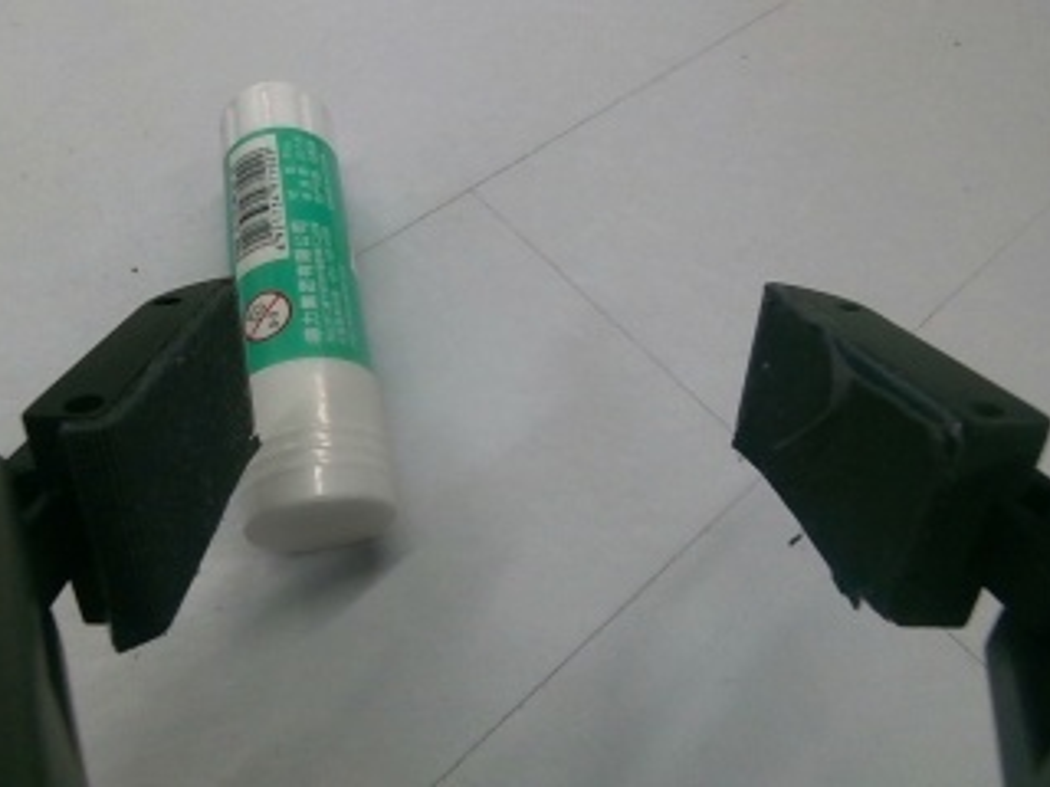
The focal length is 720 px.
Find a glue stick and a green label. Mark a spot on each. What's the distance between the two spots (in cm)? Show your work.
Glue stick: at (316, 500), depth: about 10.9 cm
Green label: at (287, 234), depth: about 13.1 cm
Gap in the image plane: about 4.7 cm
Depth gap = 13.1 - 10.9 = 2.2 cm
Distance = sqrt(gap in the image plane^2 + depth gap^2) = sqrt(4.7^2 + 2.2^2) = 5.2 cm
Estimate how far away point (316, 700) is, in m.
0.12
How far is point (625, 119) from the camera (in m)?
0.18
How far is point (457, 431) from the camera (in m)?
0.14
